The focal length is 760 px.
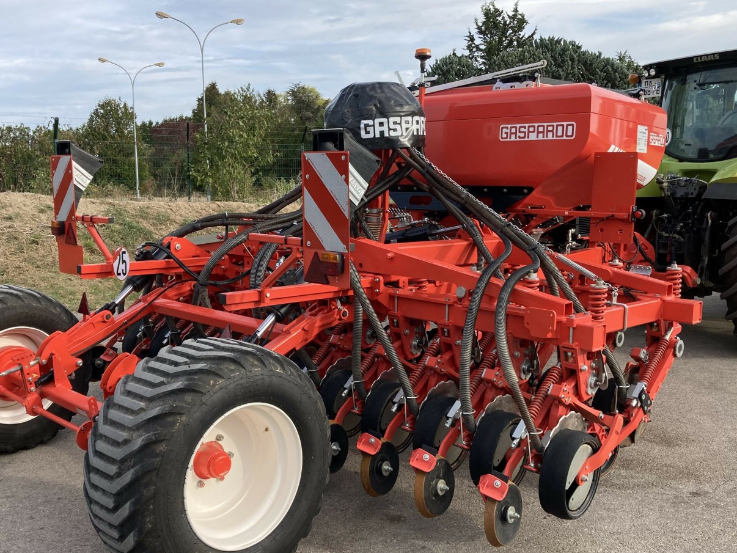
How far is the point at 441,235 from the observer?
171 inches

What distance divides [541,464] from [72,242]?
2464 mm

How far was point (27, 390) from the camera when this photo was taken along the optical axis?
338cm

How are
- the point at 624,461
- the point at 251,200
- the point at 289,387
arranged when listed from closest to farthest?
the point at 289,387
the point at 624,461
the point at 251,200

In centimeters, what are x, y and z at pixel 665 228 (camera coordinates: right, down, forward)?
(242, -39, 626)

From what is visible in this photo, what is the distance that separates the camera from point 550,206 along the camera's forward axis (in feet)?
14.2

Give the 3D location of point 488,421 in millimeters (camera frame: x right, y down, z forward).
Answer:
(495, 598, 3131)

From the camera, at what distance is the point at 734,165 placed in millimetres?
5940

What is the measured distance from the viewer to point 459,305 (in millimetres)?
3347

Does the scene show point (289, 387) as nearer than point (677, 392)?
Yes

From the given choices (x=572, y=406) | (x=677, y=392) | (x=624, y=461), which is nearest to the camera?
(x=572, y=406)

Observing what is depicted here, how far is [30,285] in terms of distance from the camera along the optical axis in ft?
28.0

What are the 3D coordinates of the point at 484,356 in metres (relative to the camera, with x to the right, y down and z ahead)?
(0.54, 0.37, 3.52)

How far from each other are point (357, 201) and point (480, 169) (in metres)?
1.41

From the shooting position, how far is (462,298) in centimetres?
344

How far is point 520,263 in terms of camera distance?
407cm

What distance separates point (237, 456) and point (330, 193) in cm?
107

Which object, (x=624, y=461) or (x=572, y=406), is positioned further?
(x=624, y=461)

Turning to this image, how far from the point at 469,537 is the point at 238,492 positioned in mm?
993

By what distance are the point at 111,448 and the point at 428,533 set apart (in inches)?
55.9

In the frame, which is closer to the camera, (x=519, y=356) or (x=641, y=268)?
(x=519, y=356)

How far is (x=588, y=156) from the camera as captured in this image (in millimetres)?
4068

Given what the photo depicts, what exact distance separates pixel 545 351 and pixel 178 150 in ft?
45.1
